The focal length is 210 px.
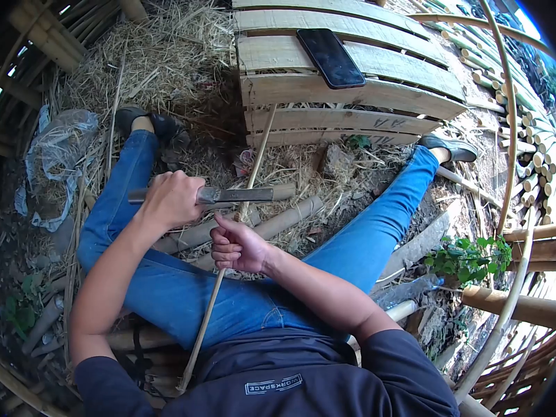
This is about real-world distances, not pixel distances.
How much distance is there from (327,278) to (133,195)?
0.407 metres

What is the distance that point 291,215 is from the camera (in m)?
0.582

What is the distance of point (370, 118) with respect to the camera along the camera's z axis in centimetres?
48.3

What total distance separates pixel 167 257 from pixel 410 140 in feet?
2.804

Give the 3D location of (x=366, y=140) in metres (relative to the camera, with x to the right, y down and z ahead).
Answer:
(0.281, -0.216, 0.613)

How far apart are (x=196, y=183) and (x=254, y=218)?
27.7 cm

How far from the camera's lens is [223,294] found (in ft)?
1.332

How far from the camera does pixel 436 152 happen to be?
2.049 ft

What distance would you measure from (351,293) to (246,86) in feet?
1.344

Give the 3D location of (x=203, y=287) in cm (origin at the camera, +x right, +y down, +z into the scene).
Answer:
(-15.0, 16.1, 39.4)

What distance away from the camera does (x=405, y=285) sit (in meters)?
0.581

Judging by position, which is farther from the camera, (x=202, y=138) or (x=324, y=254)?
(x=202, y=138)

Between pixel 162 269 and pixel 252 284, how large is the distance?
0.194 m

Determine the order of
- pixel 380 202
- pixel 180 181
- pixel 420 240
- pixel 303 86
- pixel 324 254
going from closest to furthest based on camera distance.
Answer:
pixel 180 181, pixel 303 86, pixel 324 254, pixel 380 202, pixel 420 240

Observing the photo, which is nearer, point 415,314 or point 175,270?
point 175,270

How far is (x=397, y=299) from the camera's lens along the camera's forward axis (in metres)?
0.596

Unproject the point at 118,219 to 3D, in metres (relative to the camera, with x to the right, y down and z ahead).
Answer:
(-0.384, 0.025, 0.411)

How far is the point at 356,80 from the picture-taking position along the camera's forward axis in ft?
1.007

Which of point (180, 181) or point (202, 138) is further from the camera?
point (202, 138)

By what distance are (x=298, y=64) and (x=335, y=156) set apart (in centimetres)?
34.6

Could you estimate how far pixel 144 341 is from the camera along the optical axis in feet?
1.490

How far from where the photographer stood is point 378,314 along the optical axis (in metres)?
0.326

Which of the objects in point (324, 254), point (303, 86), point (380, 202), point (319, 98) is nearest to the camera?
point (303, 86)
